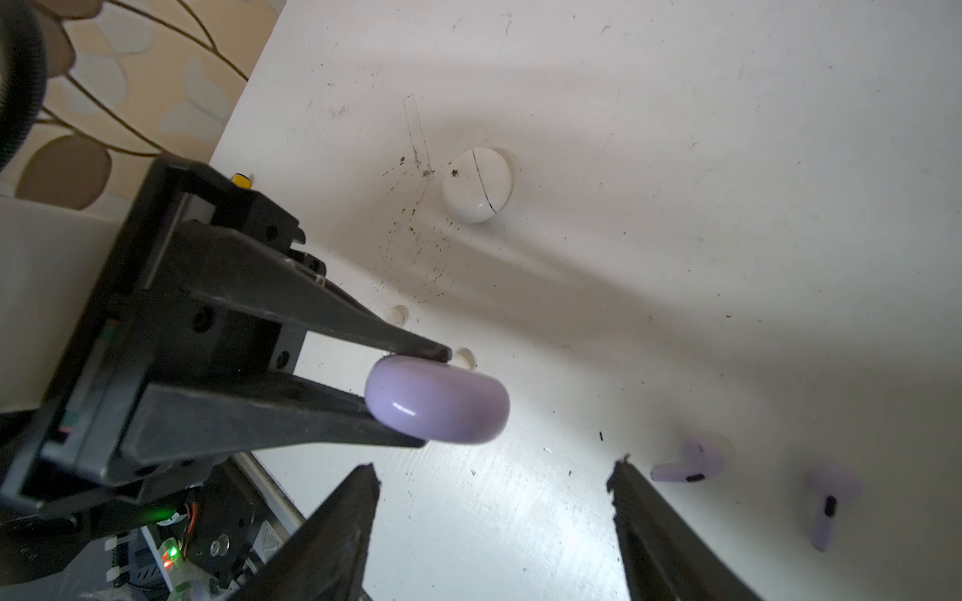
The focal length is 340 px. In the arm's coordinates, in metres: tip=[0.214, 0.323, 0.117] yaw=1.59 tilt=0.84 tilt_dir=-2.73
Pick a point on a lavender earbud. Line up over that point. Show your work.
Lavender earbud: pixel (833, 483)
Spot straight below the gripper: (564, 441)
Gap right in the picture ~ 0.114 m
Gap up in the picture ~ -0.012 m
Picture right, in the arm's axes = (cos(yaw), sin(yaw)) = (cos(1.59), sin(1.59)) = (-0.019, 1.000)
Picture up, in the arm's axes = (-sin(yaw), cos(yaw)) = (-1.000, -0.019)
Move = gap right * picture right + gap up * picture up = 0.114 * (-0.019, 1.000) + (-0.012) * (-1.000, -0.019) = (0.010, 0.114) m
Goal = tip + move = (0.214, 0.323) + (0.010, 0.114) = (0.224, 0.437) m
Length of the move = sqrt(0.010**2 + 0.114**2) = 0.114 m
Already lined up (within 0.02 m)? 0.114 >= 0.02, so no
